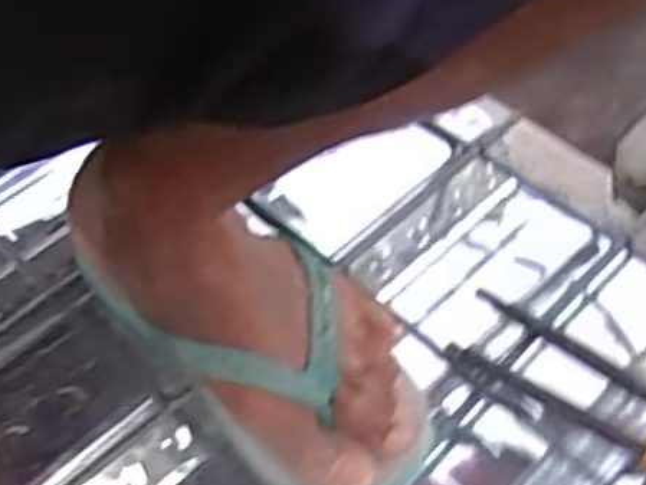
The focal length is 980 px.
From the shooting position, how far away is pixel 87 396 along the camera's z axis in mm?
560

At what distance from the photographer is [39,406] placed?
0.56 metres

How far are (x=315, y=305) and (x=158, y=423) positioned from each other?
0.11 meters

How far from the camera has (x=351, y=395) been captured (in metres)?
0.52

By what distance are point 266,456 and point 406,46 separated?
28.8 cm

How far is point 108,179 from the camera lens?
1.678ft

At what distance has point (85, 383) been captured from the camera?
56.4 centimetres

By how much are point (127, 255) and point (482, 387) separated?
0.21 metres

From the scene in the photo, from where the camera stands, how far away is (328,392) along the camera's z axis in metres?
0.52

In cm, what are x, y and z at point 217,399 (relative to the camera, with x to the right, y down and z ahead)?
(-5.8, 8.6, 53.2)

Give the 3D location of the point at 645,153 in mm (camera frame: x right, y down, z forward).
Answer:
(225, -62, 697)

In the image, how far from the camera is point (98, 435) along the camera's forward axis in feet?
1.77

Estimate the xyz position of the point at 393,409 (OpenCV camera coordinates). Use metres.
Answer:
(0.038, 0.092, 0.538)

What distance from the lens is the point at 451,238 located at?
684mm

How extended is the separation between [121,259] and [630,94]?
3.004ft

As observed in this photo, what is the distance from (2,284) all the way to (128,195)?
16.3 cm

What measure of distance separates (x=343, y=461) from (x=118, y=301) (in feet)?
0.57

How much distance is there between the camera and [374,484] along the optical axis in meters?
0.51
